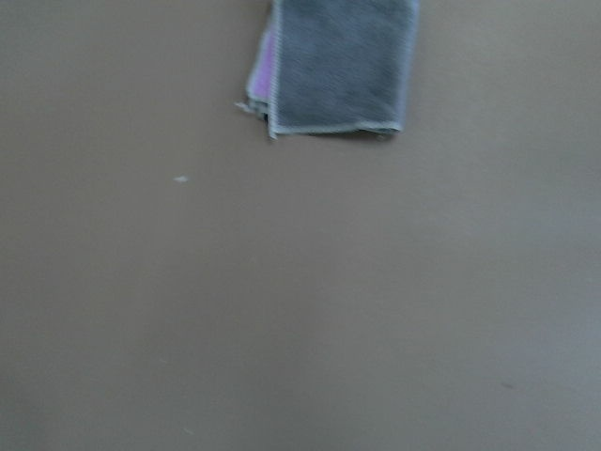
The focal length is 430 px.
Operator: Report the depth value at the point at <130, 434>.
Robot: 12.8 in
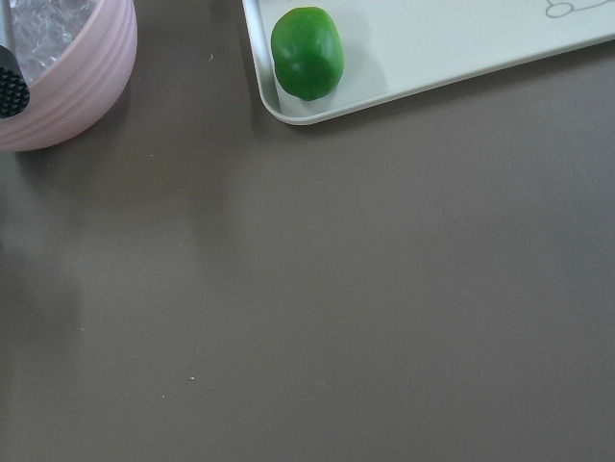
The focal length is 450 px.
Operator: Report the depth value at the point at <275, 169>.
Robot: 12.9 in
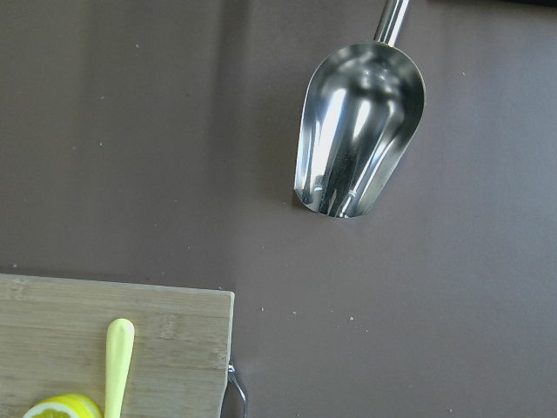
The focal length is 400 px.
Operator: Report the depth value at the point at <366, 386>.
Robot: 14.2 in
